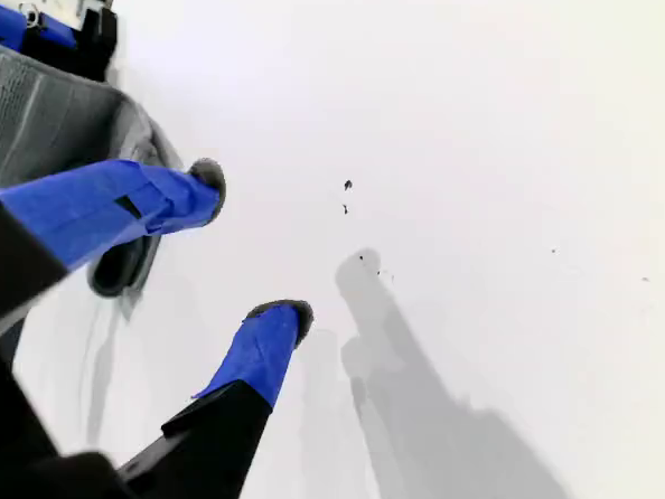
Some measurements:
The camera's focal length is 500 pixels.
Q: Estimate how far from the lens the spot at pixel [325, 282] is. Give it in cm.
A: Close to 16.3 cm.
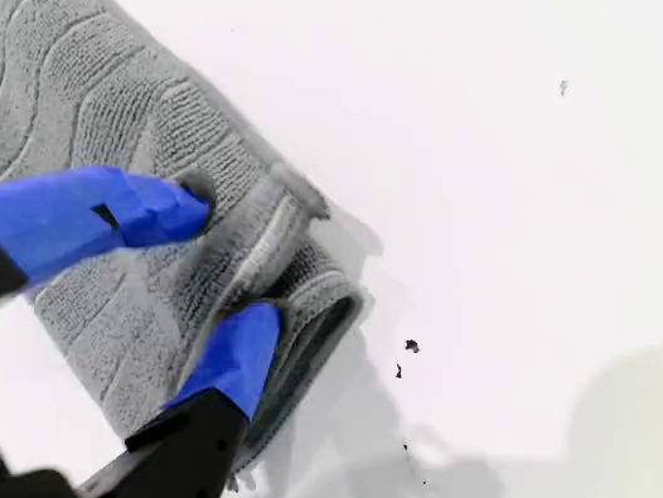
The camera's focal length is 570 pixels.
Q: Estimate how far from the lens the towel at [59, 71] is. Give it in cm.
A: Close to 17.2 cm.
